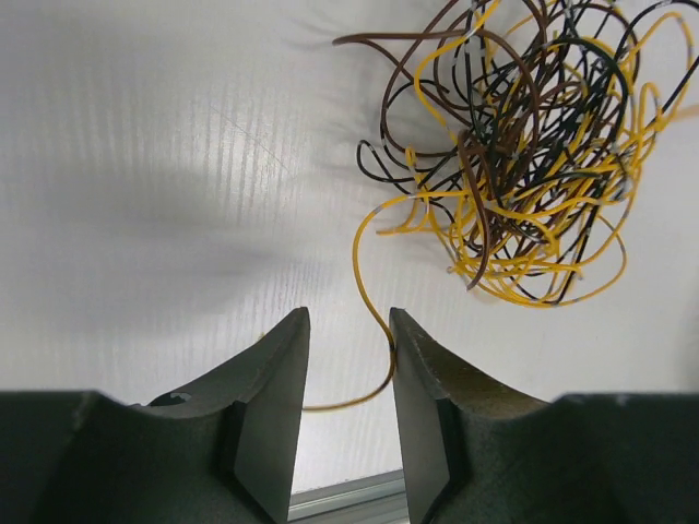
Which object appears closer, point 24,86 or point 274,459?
point 274,459

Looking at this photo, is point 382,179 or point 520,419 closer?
point 520,419

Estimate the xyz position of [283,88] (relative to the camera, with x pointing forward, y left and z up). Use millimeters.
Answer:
(164, 20, 71)

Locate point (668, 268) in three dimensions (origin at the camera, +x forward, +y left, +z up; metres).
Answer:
(0.303, -0.244, 0.005)

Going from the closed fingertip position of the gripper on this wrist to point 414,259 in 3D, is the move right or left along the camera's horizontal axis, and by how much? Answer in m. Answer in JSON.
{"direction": "right", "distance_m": 0.040}

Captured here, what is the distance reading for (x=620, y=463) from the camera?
1.17 inches

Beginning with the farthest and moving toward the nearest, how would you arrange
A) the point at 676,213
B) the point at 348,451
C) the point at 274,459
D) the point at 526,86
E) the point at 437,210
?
the point at 676,213, the point at 348,451, the point at 437,210, the point at 526,86, the point at 274,459

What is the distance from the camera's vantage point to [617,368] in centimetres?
31.2

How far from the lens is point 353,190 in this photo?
18.7 centimetres

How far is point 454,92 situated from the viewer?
0.632 ft

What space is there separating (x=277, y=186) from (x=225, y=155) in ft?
0.076

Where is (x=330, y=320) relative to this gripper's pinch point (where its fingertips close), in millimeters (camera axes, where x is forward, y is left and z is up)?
(51, 1, -4)

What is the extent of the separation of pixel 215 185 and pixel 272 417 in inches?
4.09

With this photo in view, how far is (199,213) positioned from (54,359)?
0.075 m

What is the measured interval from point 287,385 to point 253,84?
113 millimetres

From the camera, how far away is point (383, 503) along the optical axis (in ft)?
0.836

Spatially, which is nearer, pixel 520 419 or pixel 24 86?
pixel 520 419

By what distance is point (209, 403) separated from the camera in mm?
72

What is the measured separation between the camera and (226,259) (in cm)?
17.4

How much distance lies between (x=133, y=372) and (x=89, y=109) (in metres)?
0.098

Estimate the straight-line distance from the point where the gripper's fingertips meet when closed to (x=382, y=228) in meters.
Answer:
0.066

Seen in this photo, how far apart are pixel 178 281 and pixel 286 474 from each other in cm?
9.1

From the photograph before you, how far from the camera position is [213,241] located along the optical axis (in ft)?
0.557

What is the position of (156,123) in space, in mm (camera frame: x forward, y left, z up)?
(151, 63, 53)

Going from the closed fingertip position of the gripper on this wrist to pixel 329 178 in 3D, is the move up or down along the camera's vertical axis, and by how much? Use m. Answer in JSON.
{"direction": "up", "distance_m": 0.058}

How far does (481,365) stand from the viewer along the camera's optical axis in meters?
0.250

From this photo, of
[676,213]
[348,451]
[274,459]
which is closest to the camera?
[274,459]
